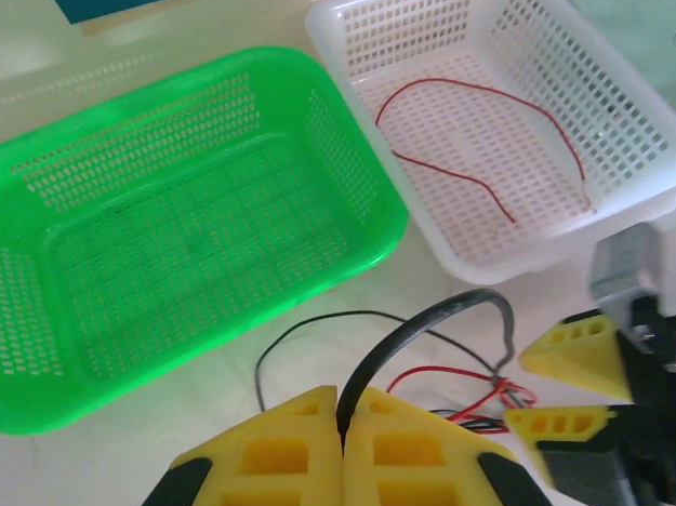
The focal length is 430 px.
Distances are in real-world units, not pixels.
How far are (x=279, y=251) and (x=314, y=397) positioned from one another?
0.363 metres

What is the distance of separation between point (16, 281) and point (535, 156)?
0.551 meters

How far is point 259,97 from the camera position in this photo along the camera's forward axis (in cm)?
46.0

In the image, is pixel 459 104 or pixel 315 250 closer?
pixel 315 250

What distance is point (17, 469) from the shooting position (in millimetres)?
368

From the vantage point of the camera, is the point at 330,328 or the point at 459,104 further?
the point at 459,104

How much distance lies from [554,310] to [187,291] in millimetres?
365

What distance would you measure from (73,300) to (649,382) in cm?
47.0

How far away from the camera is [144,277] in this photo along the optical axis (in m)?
0.432

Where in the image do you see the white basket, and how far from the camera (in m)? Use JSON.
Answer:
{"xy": [640, 123], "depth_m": 0.401}

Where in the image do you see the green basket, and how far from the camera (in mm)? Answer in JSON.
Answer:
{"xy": [348, 156], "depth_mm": 411}

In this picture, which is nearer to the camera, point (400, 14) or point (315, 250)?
point (315, 250)

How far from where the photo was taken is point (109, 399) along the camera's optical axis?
30.0 cm

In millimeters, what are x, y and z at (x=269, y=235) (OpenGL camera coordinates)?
(-72, 19, -450)

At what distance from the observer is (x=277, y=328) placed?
415 mm

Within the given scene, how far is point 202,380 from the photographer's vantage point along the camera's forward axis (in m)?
0.396

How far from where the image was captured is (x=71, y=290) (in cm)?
42.8

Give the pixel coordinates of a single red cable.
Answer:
[511,96]

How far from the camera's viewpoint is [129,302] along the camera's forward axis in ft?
1.384

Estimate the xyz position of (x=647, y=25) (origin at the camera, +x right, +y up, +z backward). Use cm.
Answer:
(33.3, 24.5, -45.3)
